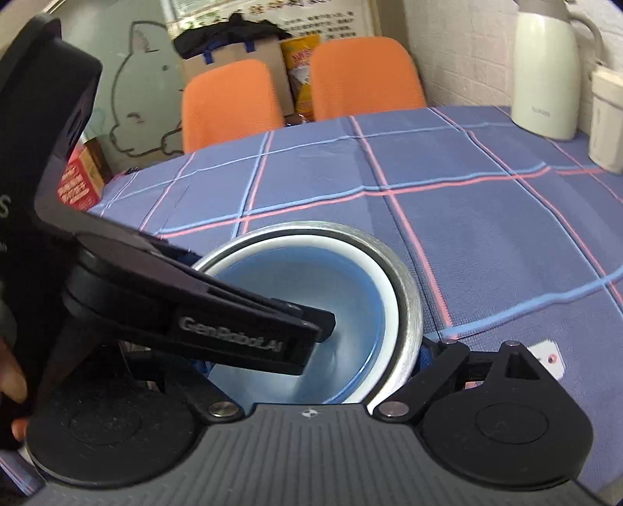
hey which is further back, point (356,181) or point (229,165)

Point (229,165).

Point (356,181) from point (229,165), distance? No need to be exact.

Approximately 22 cm.

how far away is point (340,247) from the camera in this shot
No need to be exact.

Approximately 14 cm.

